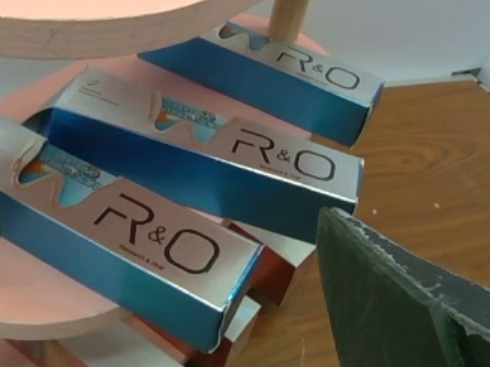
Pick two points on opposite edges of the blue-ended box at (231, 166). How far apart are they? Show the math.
Physical size ≈ 18.6 cm
Edges: (50, 106), (354, 208)
Size in pixels = √((354 - 50)² + (208 - 106)²) = 321 px
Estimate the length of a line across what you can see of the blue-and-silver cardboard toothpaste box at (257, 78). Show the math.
Physical size ≈ 5.3 cm
Edges: (247, 104), (274, 40)
Size in pixels = √((274 - 247)² + (104 - 40)²) = 69 px
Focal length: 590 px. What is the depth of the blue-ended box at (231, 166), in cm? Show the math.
Distance from the camera = focal length × physical size / size in pixels = 590 × 18.6 / 321 = 34.2 cm
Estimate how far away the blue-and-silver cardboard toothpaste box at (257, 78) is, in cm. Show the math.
Distance from the camera = focal length × physical size / size in pixels = 590 × 5.3 / 69 = 45.3 cm
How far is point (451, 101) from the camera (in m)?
0.883
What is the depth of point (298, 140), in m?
0.361
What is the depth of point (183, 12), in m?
0.201
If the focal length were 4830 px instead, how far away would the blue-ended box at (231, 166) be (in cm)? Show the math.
Distance from the camera = focal length × physical size / size in pixels = 4830 × 18.6 / 321 = 279.9 cm
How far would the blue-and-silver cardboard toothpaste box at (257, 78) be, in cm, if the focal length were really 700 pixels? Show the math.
Distance from the camera = focal length × physical size / size in pixels = 700 × 5.3 / 69 = 53.8 cm
